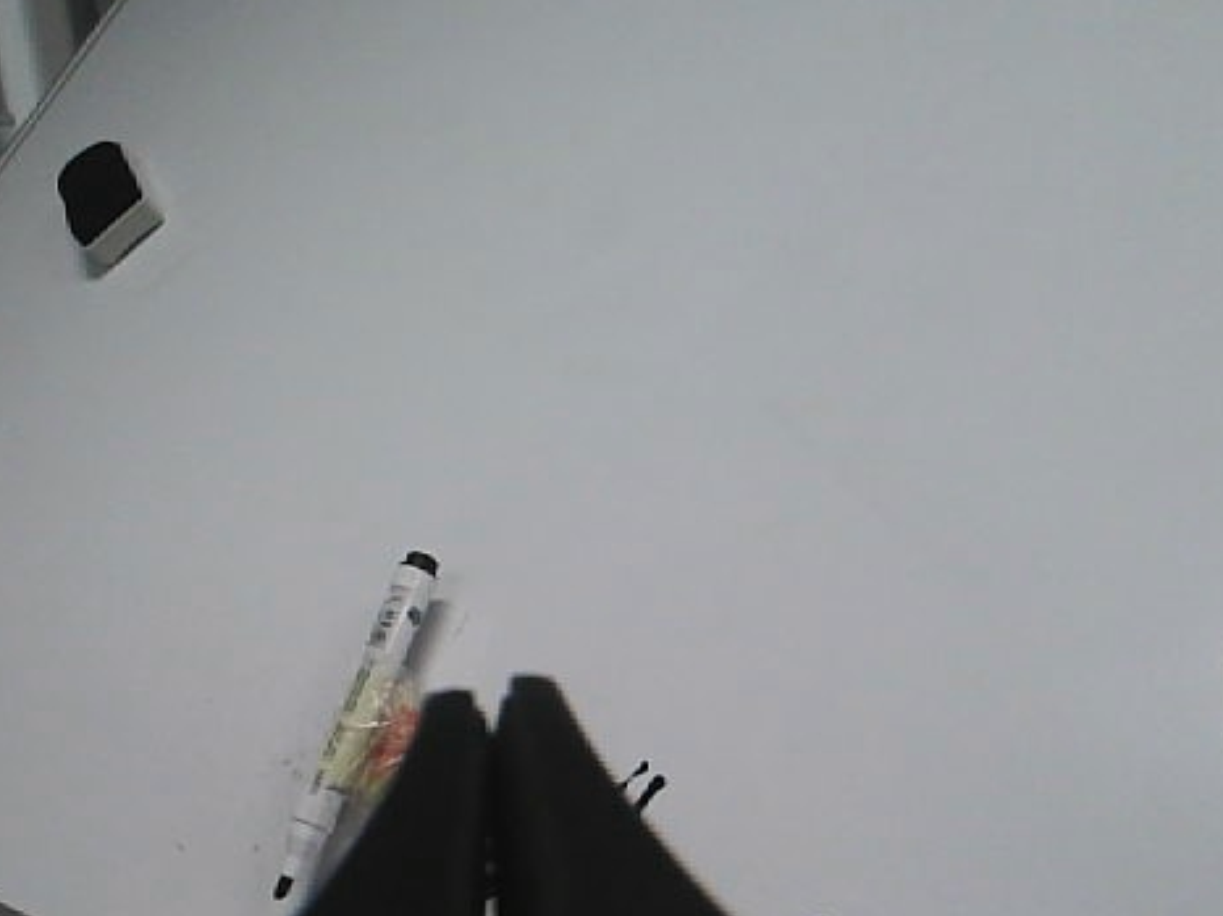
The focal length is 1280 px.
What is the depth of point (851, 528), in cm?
41.6
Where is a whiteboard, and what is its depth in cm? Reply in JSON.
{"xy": [767, 248], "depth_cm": 50.9}
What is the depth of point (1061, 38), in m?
0.488
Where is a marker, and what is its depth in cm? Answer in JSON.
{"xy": [366, 709], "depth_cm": 45.6}
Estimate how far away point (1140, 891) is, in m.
0.313
